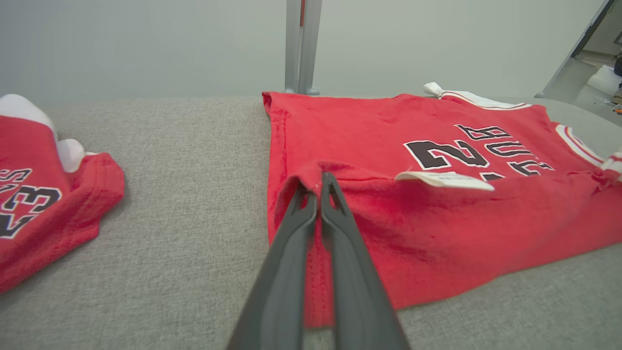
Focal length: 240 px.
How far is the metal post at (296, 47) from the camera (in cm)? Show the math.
Physical span: about 7.7 cm
Opposite edges: (285, 47), (316, 47)
Span in the image = 316 - 285 = 31 px
Depth = focal length * physical span / span in the image = 240 * 7.7 / 31 = 59.6 cm
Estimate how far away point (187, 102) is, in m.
0.291
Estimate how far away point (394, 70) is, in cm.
67.5
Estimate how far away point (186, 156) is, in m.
0.202
